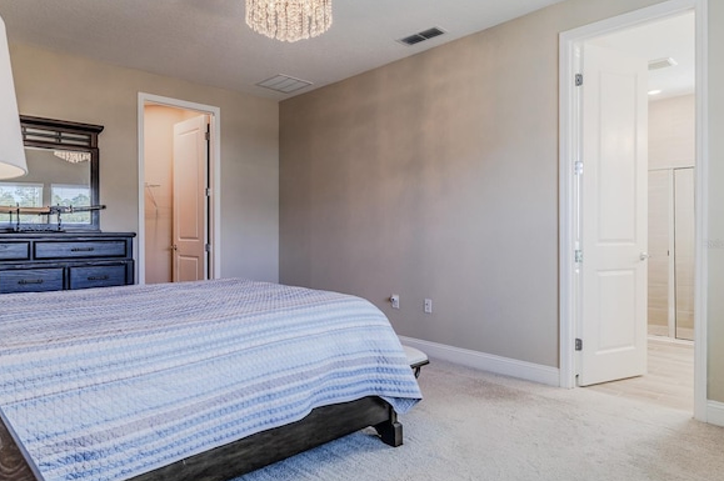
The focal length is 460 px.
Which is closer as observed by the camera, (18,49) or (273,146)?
(18,49)

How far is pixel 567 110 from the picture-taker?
10.3 ft

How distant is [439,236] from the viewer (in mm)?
3894

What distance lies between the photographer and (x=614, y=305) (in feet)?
10.9

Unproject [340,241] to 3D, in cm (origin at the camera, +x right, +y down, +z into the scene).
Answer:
(-22, 1, 476)

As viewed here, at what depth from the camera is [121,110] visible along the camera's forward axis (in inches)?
167

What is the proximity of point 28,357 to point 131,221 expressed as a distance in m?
3.34

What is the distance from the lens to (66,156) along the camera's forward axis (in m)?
3.91

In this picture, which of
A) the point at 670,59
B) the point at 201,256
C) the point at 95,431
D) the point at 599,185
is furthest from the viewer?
the point at 201,256

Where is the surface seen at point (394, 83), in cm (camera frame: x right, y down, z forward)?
(30, -145, 423)

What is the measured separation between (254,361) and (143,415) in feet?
1.35

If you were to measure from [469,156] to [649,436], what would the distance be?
7.21ft

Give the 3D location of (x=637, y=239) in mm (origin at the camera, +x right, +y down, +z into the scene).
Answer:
(2025, -9, 3444)

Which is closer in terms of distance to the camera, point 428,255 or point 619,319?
point 619,319

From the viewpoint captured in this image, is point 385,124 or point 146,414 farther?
point 385,124

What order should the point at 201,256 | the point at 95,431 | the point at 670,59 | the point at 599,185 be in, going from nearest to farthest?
the point at 95,431
the point at 599,185
the point at 670,59
the point at 201,256

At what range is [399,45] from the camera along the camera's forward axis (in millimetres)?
3844

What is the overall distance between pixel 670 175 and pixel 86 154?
581cm

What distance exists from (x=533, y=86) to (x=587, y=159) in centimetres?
64

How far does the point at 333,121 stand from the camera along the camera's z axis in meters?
4.82

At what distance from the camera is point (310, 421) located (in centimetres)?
192

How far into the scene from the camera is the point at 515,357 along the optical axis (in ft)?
11.1

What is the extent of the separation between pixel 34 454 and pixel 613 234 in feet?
11.4
